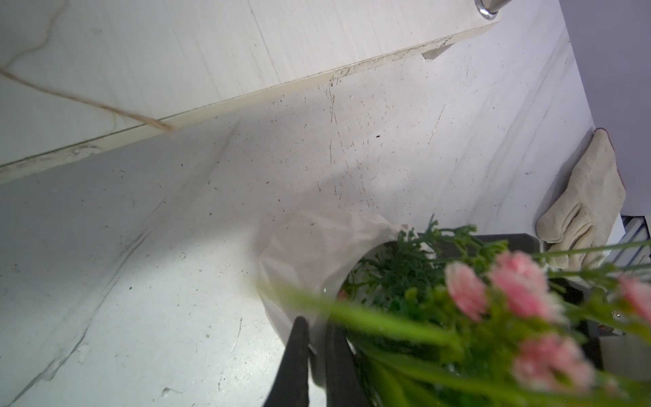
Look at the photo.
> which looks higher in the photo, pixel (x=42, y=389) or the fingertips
The fingertips.
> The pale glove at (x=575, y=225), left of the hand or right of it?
Right.
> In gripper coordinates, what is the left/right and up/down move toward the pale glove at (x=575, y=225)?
Right: 35.9cm and down: 8.6cm.
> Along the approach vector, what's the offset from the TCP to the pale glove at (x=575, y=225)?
20.9cm.
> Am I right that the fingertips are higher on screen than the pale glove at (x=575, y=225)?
No.
